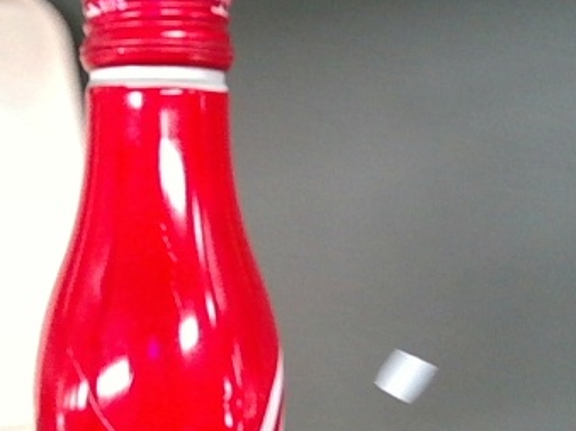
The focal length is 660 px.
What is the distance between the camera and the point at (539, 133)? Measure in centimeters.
41.6 cm.
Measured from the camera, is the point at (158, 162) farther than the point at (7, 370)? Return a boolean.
False
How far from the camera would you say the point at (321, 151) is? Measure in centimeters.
40.0 cm.
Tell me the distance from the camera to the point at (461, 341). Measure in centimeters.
42.9 cm.
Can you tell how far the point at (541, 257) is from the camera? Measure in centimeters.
42.8 cm.
